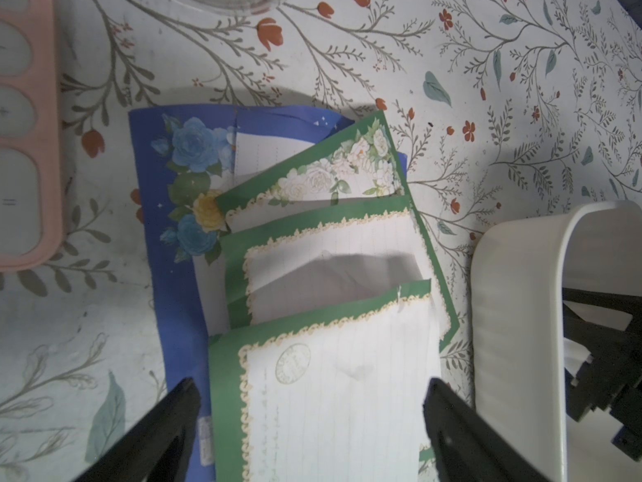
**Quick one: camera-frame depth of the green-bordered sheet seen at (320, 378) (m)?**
0.142 m

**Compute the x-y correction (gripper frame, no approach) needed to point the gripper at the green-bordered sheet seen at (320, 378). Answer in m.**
0.005 m to the right and 0.037 m down

